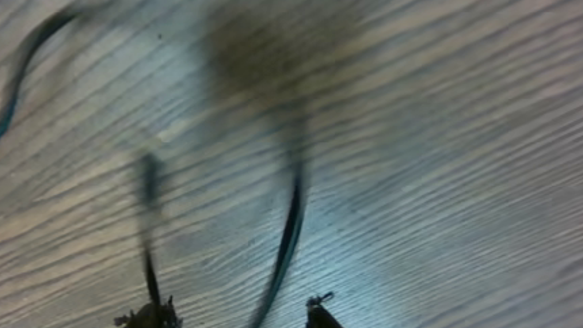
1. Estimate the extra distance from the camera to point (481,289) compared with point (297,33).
5.9 centimetres
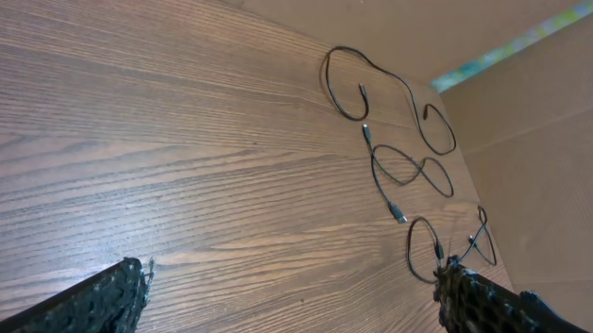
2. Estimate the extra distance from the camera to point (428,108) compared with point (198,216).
53.4 centimetres
